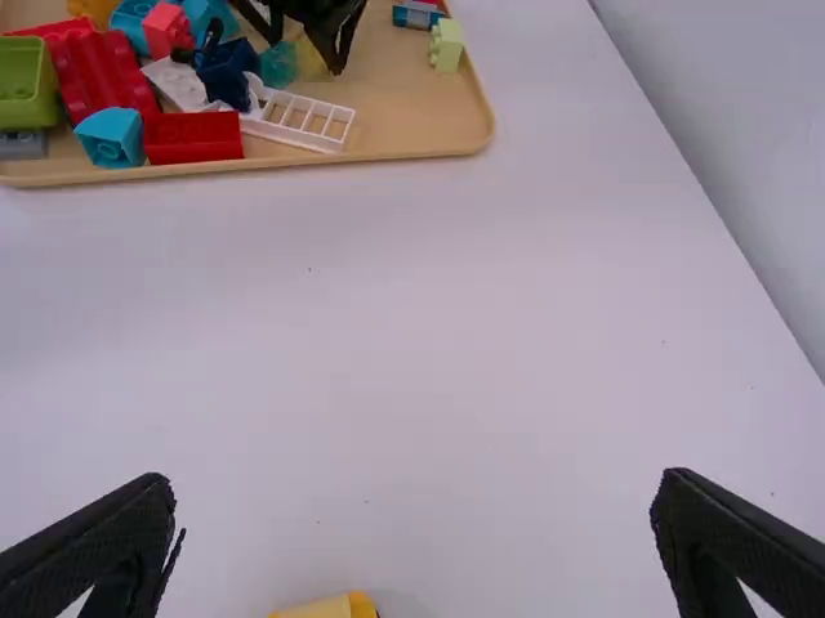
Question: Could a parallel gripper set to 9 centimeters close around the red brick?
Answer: yes

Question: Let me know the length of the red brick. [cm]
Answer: about 6.4 centimeters

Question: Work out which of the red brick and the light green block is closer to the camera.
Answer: the red brick

